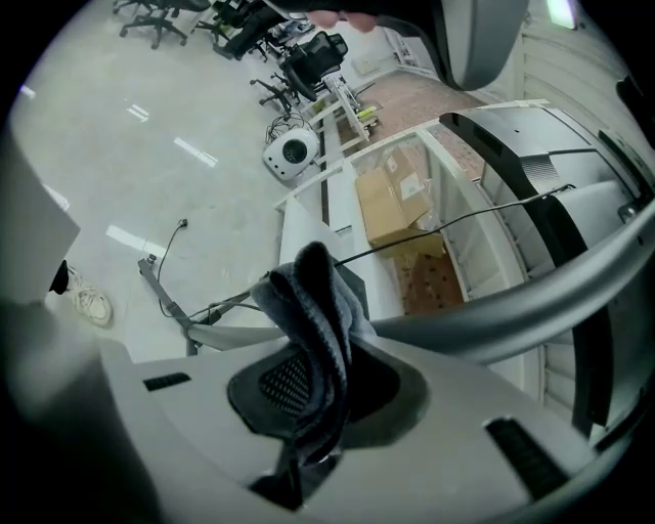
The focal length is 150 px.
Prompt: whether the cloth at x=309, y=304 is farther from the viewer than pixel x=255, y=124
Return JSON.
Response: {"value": false}

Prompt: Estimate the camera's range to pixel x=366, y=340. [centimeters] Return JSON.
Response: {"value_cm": 8.7}

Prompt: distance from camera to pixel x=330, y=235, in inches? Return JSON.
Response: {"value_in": 50.4}

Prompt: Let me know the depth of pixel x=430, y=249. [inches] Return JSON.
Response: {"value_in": 20.6}

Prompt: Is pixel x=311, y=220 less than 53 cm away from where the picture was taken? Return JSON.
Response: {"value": false}

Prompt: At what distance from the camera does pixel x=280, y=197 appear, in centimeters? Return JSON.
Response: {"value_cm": 115.2}

